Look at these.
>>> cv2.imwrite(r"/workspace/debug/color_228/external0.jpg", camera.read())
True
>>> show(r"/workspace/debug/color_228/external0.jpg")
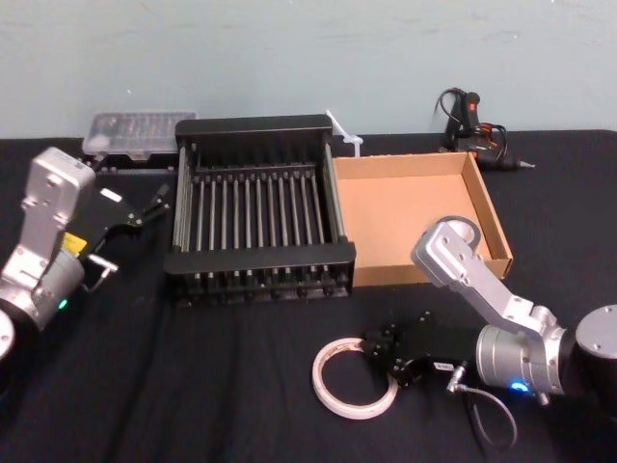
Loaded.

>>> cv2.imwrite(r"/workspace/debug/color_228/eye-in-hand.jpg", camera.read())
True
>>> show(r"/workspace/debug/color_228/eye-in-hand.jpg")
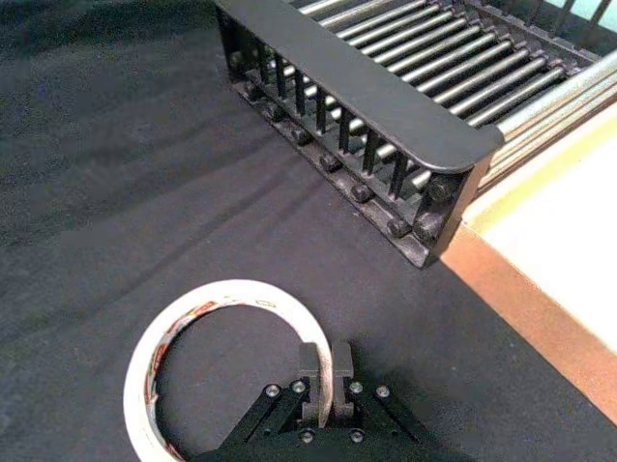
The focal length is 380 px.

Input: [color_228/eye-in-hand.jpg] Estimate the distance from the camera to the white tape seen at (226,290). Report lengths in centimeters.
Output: 19.6 centimetres
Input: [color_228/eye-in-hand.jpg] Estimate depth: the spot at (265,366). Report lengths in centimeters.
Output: 18.4 centimetres
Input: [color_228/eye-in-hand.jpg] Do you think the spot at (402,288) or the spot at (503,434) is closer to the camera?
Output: the spot at (503,434)
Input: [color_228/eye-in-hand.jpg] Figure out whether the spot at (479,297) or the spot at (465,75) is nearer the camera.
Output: the spot at (479,297)
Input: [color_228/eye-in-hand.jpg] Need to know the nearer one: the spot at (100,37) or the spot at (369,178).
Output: the spot at (369,178)
